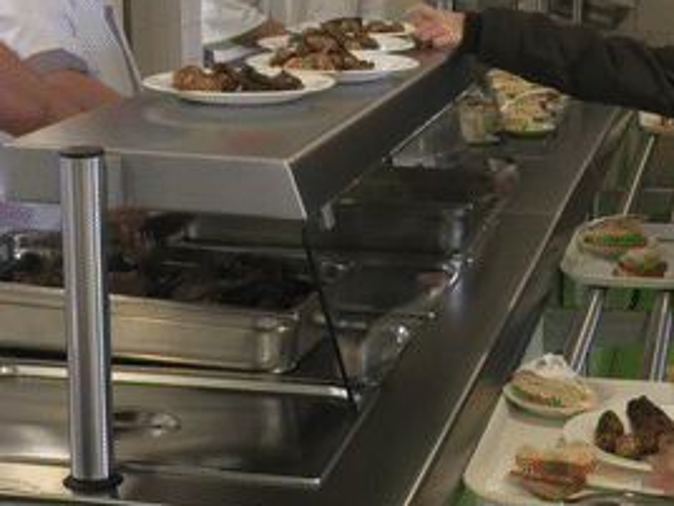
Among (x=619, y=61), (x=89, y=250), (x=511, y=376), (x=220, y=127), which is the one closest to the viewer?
(x=89, y=250)

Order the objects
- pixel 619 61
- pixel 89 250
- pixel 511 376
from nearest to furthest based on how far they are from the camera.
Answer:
1. pixel 89 250
2. pixel 511 376
3. pixel 619 61

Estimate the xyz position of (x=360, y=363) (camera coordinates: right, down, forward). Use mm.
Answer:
(29, 138, 1769)

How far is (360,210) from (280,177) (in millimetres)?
539

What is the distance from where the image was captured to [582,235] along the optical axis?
9.38ft

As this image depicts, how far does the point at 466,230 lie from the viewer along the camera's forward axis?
2454mm

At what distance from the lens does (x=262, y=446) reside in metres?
1.60

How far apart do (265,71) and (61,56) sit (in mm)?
631

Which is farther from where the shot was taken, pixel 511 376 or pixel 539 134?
pixel 539 134

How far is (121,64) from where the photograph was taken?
286 centimetres

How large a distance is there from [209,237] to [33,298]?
279 millimetres

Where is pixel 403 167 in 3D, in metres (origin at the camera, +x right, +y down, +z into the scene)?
(0.10, -0.13, 2.18)

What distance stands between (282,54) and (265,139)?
790mm

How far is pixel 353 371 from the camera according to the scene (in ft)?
5.73

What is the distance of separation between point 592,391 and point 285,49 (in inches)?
31.3

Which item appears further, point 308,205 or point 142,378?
point 142,378

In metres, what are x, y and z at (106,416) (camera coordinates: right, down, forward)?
(-0.24, 0.17, 1.44)

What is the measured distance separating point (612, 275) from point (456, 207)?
374mm

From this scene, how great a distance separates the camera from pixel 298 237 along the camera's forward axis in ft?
6.09

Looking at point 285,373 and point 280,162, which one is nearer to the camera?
point 280,162

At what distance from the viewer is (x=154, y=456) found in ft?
5.16

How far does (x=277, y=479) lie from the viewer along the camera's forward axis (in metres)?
1.51

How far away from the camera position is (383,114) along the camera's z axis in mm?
1875
